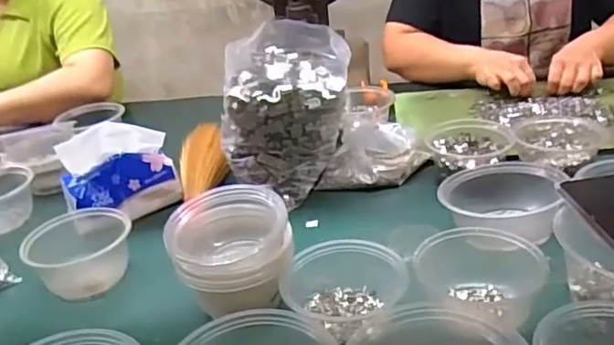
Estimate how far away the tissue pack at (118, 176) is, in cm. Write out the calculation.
Opposite edges: (61, 178), (179, 179)
Physical size ≈ 15.7 cm
Size in pixels = sqrt((179 - 61)^2 + (179 - 178)^2) = 118 px
Focal length ≈ 570 px
Distance = focal length * physical size / size in pixels = 570 * 15.7 / 118 = 75.8 cm
